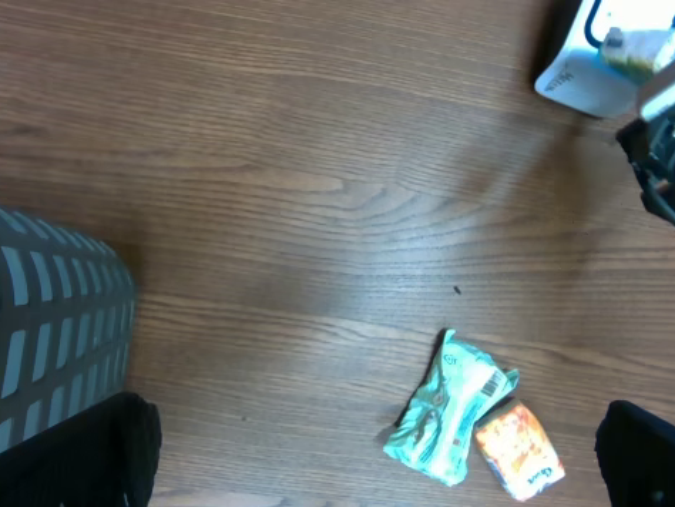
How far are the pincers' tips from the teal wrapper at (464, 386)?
31.9 centimeters.
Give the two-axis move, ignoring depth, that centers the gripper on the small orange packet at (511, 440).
11.9 centimeters right, 24.8 centimeters down.
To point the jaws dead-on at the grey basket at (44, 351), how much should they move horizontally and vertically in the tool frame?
15.2 centimeters left, 6.0 centimeters down.
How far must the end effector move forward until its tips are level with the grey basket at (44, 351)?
10.0 centimeters.
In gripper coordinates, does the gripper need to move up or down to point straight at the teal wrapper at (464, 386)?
Down.
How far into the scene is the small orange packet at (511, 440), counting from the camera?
40.2 centimeters.
